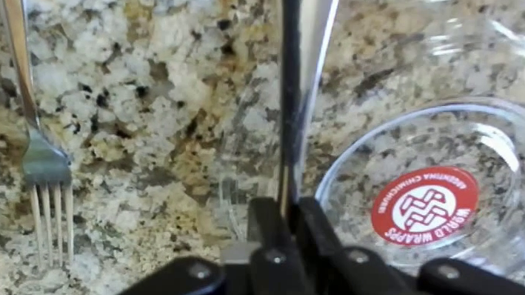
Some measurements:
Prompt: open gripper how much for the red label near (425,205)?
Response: 5.3 cm

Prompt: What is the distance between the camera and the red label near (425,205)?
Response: 27.1 cm

